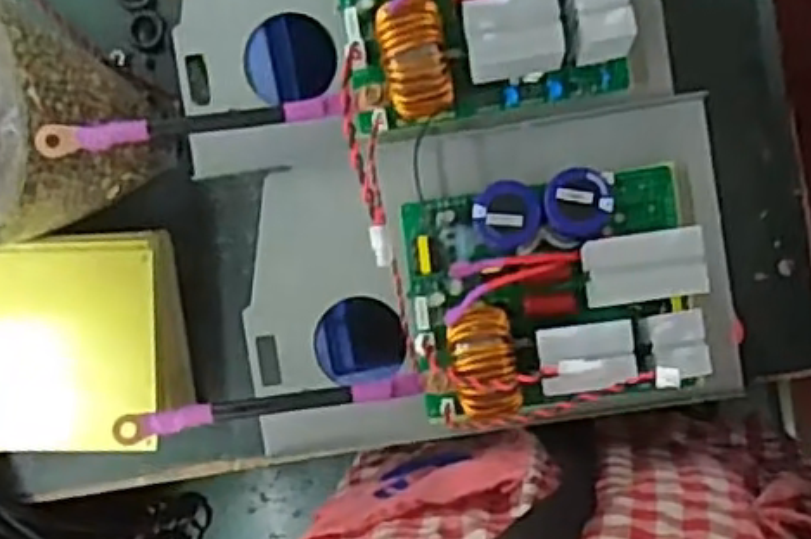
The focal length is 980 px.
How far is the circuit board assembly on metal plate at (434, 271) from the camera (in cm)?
53.6
